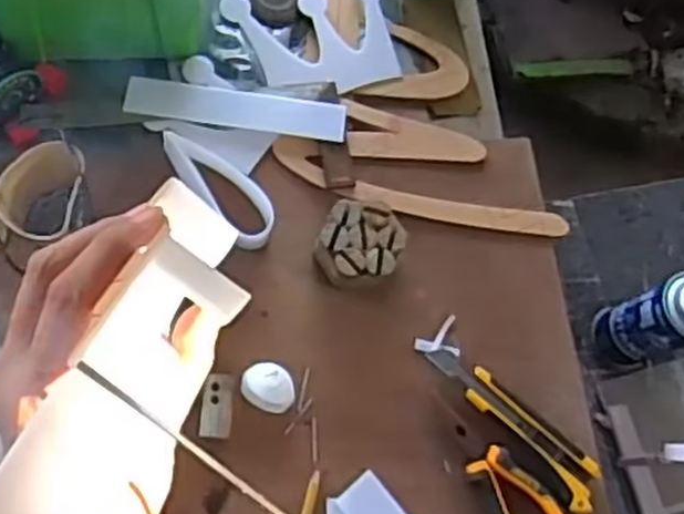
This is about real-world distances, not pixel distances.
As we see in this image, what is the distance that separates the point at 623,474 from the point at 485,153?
38.7 cm

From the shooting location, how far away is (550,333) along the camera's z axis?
2.580 feet

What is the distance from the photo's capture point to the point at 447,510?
729mm

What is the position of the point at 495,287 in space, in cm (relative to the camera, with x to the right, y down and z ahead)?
(13.5, 2.4, 79.1)

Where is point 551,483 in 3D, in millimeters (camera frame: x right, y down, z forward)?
(166, 180, 734)

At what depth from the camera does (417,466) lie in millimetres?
733

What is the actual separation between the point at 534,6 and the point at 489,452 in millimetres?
1091

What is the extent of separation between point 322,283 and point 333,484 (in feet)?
0.55

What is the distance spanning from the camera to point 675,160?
5.281 feet

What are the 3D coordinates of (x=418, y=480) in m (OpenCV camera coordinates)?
(0.060, 0.180, 0.732)

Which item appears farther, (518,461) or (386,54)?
(386,54)

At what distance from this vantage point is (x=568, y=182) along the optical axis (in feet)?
5.41

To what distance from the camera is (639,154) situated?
5.314 feet

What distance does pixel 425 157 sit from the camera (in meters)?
0.80

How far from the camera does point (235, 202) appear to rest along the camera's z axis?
741 mm

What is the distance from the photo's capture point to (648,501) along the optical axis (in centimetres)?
94.4

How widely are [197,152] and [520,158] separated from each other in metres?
0.31

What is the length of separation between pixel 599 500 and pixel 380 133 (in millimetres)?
361

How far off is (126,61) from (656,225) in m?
0.64
